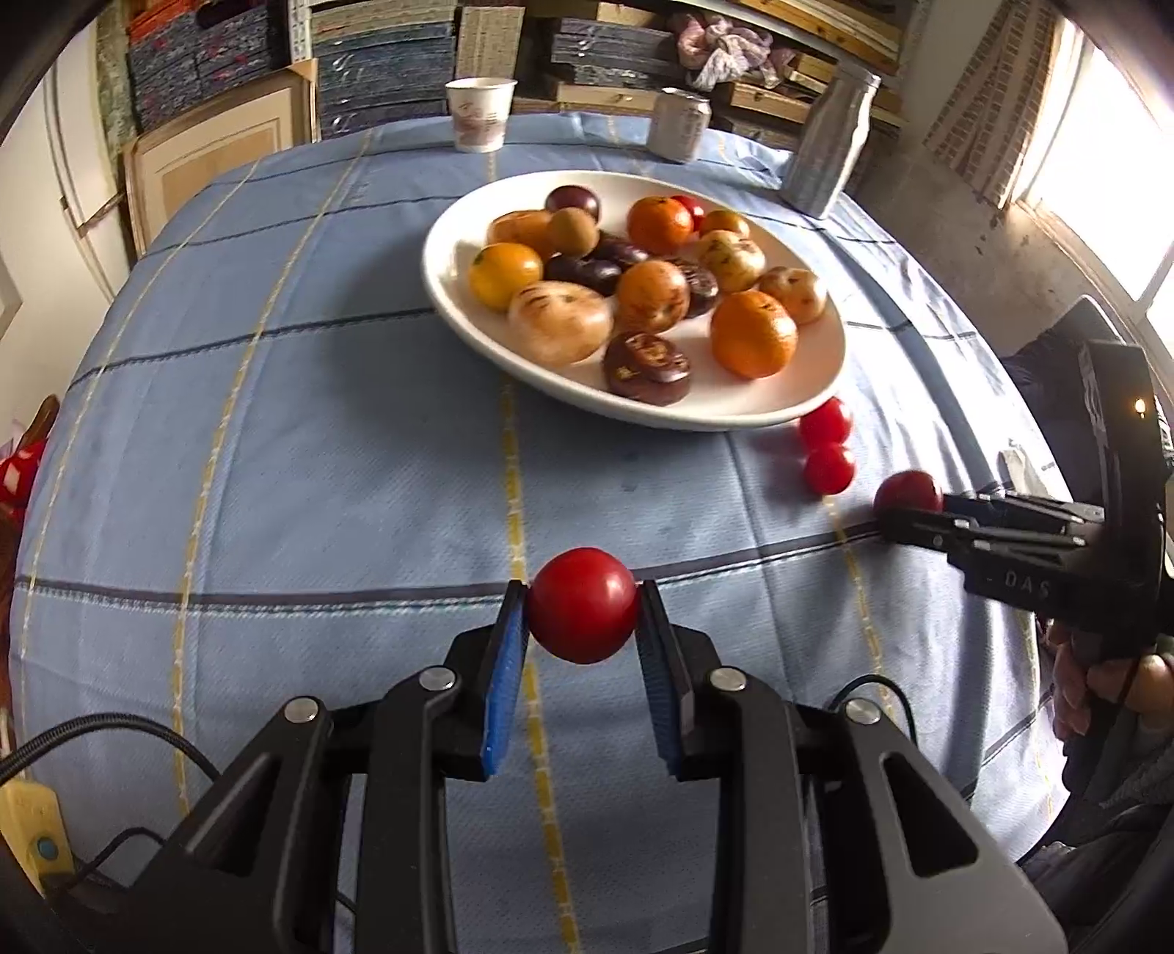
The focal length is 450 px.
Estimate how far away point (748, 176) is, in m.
0.445
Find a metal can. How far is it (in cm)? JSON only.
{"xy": [682, 114], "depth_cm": 36.4}
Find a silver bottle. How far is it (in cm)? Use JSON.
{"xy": [825, 157], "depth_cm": 34.7}
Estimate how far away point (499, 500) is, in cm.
18.4
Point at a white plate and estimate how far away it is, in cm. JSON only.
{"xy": [723, 402], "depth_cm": 21.4}
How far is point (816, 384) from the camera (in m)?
0.207
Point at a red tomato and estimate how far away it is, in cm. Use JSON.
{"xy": [580, 601], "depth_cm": 10.6}
